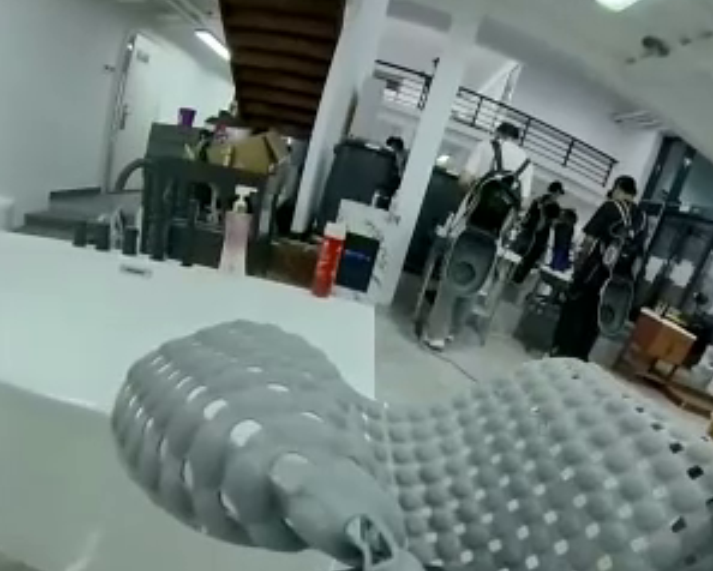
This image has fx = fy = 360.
less depth (the spot at (248,116) vs the spot at (308,217)) ... The spot at (308,217).
less depth (the spot at (370,322) vs the spot at (354,289)) ... The spot at (370,322).
less depth (the spot at (150,195) vs the spot at (519,197)) ... The spot at (519,197).
measured depth of the spot at (241,221) ... 1.04 m.
the spot at (241,221)–the spot at (248,116) distance ... 4.55 m.
